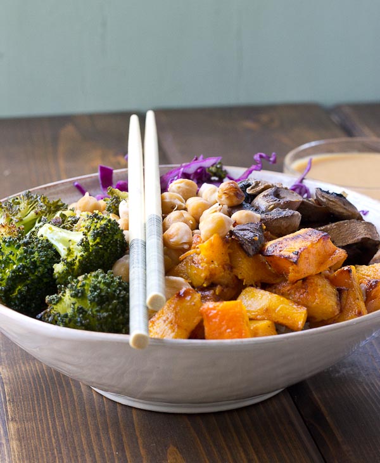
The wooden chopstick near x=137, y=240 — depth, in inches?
About 18.5in.
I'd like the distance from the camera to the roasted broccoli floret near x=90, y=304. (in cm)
About 45.1cm.
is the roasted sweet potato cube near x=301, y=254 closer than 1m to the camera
Yes.
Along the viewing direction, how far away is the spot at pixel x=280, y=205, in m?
About 0.533m.
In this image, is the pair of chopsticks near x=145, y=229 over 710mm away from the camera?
No.
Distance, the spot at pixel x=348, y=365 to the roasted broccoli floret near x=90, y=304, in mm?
About 160mm.
